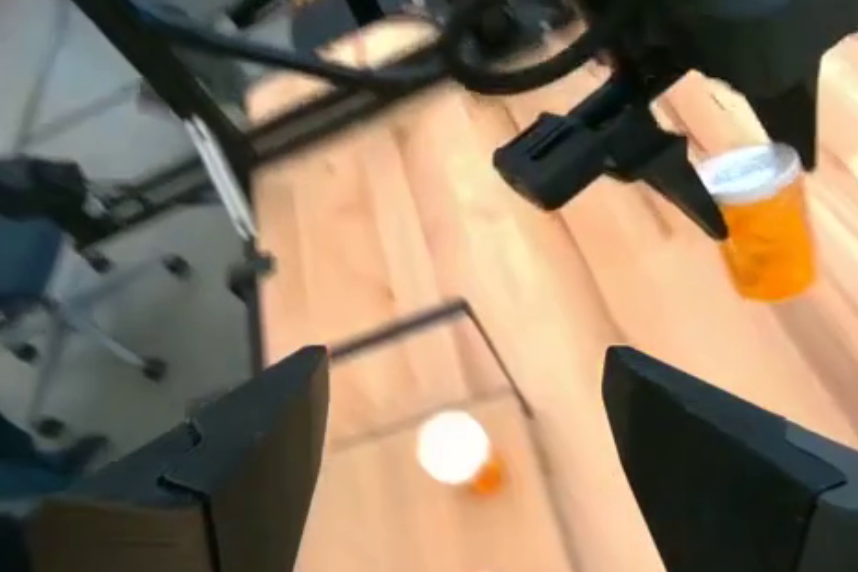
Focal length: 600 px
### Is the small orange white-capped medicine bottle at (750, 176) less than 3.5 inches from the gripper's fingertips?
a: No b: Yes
a: No

